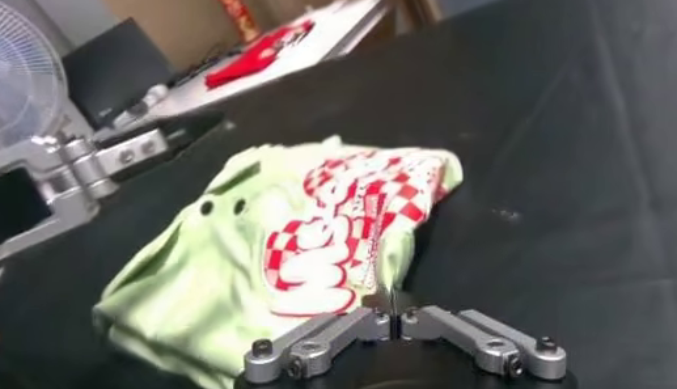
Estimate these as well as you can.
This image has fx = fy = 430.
| the surface at [206, 380] depth from viewpoint | 26.7 centimeters |
| nearer to lens (the surface at [182, 363] / the surface at [438, 297]) | the surface at [438, 297] |
| 3D dist the surface at [640, 215] to the surface at [182, 363] | 27.7 centimeters |
| viewer distance to the surface at [312, 117] | 56.4 centimeters |
